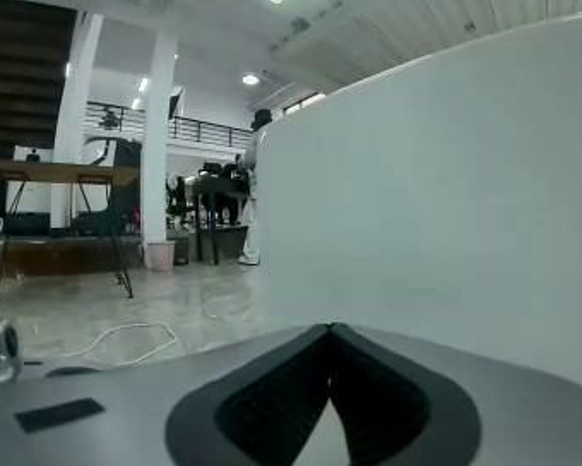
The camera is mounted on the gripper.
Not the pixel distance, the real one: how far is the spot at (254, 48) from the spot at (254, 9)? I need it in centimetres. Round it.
Roughly 63 cm in a straight line.
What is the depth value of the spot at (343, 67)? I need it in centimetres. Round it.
Somewhere near 365 cm.
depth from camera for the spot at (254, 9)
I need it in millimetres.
I'd say 2419 mm.
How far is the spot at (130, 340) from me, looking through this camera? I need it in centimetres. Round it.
Close to 90 cm.
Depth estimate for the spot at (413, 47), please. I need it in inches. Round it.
Close to 115 in.
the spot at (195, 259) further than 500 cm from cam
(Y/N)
N.
